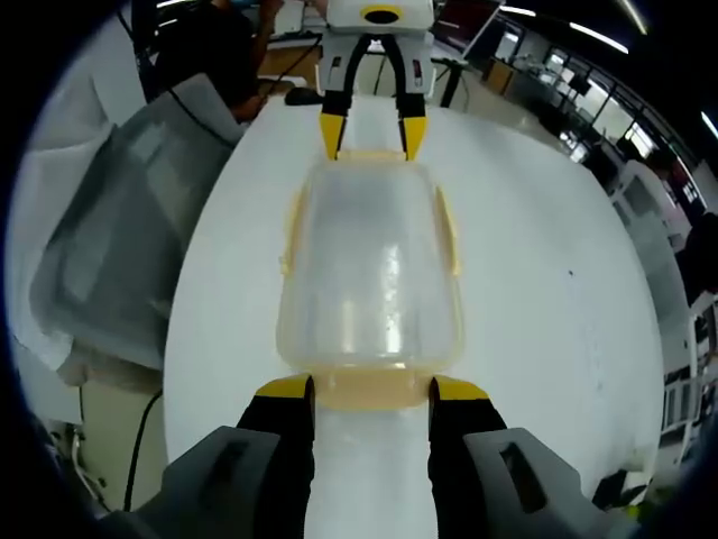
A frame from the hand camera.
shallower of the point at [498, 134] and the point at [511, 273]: the point at [511, 273]
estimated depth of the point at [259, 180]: 31 centimetres
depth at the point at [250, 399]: 18 centimetres
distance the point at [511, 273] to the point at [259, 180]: 38 centimetres
